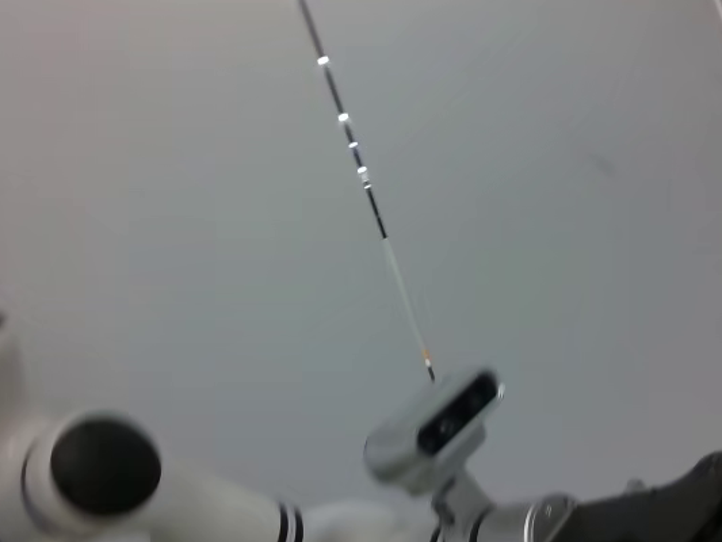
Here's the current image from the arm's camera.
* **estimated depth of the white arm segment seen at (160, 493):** 0.432 m
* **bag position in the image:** no bag in this image
